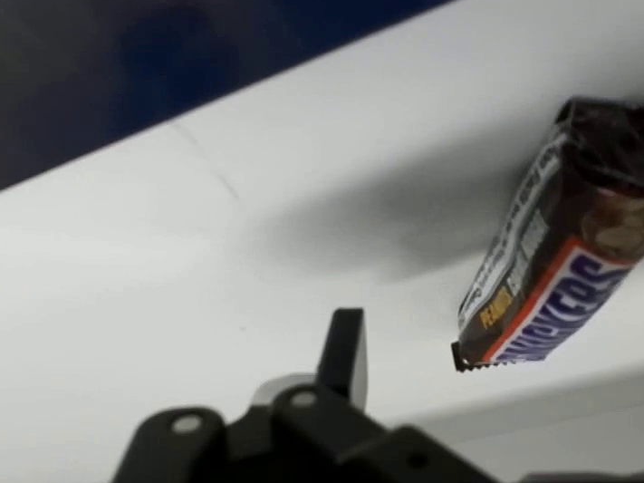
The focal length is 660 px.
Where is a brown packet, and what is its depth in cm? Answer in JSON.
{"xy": [586, 236], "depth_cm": 13.6}
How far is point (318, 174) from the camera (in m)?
0.141
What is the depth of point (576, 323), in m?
0.175
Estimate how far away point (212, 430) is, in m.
0.105
